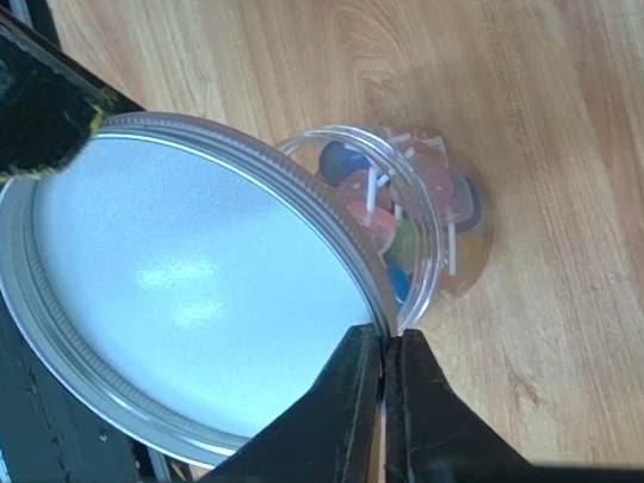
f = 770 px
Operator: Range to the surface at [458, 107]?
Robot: Around 0.308 m.
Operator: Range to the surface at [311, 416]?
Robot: Around 0.098 m.
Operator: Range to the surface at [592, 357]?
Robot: Around 0.295 m.
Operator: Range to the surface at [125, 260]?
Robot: Around 0.162 m.
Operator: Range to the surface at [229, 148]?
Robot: Around 0.136 m.
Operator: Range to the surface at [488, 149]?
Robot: Around 0.304 m.
